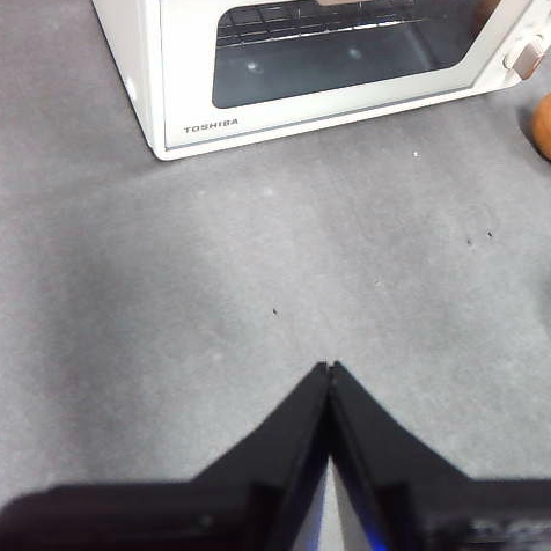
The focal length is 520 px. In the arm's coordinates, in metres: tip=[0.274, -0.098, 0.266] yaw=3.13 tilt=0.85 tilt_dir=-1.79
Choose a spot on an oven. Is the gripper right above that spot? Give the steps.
Oven: pixel (331, 54)
Spot straight below the gripper: (242, 492)
Gap right in the image ~ 0.054 m
Gap up in the image ~ 0.370 m
Image right, in the arm's axes = (cos(yaw), sin(yaw)) = (cos(3.13), sin(3.13)) = (-1.000, 0.012)
Image up, in the arm's axes = (-sin(yaw), cos(yaw)) = (-0.012, -1.000)
Move = gap right * image right + gap up * image up = 0.054 * (-1.000, 0.012) + 0.370 * (-0.012, -1.000) = (-0.058, -0.369) m
New position = tip + move = (0.274, -0.098) + (-0.058, -0.369) = (0.216, -0.467) m
Length of the move = sqrt((-0.058)**2 + (-0.369)**2) = 0.374 m
Lined up (within 0.02 m)? 0.374 >= 0.02, so no
